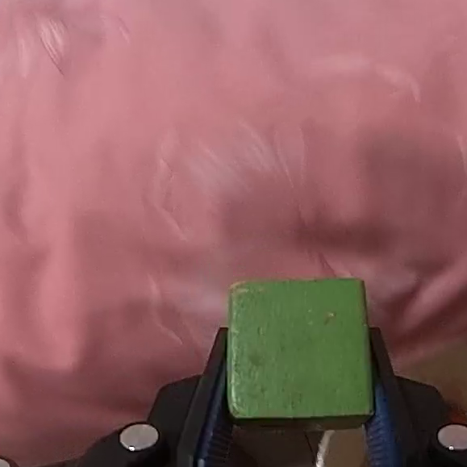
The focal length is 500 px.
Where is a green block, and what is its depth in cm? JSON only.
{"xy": [299, 336], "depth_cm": 10.0}
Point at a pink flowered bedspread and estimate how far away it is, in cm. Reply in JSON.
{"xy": [134, 64], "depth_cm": 23.1}
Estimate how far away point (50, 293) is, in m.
0.20
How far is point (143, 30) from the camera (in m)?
0.24
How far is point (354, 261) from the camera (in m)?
0.23
